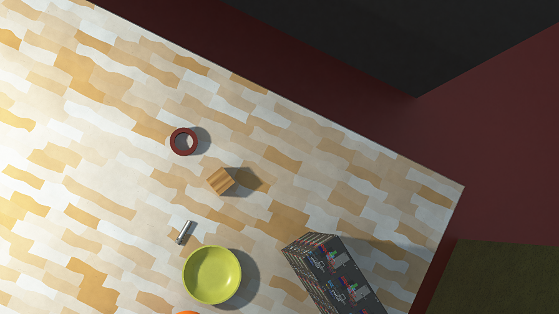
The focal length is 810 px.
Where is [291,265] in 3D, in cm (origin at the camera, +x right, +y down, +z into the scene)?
(2.1, 18.8, 139.7)

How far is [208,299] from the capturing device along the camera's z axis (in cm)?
137.6

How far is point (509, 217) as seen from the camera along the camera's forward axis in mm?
2330

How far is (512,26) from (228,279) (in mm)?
711

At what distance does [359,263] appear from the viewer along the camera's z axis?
1426mm

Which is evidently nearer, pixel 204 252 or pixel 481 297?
pixel 204 252

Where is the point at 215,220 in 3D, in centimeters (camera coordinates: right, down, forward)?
(-11.1, 11.1, 140.5)

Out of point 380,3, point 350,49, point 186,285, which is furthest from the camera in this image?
point 350,49

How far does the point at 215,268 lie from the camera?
4.576 ft

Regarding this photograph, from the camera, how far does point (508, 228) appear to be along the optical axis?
2327 mm

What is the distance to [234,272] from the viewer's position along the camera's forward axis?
1389 mm

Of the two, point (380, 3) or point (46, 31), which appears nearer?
point (46, 31)

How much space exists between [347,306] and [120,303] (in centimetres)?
44.1

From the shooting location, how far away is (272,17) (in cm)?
220.4

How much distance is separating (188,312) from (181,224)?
15.3 centimetres

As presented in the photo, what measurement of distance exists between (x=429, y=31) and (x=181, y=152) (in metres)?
0.672

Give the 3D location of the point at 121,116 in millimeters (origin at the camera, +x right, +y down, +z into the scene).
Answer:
(-274, -70, 1401)

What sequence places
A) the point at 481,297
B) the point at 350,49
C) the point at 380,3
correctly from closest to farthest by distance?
the point at 380,3
the point at 481,297
the point at 350,49

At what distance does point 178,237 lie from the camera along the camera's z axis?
138.8cm

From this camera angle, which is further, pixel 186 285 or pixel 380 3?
pixel 380 3

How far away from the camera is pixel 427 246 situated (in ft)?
4.727

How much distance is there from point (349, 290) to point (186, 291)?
1.135ft

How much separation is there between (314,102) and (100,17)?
979mm
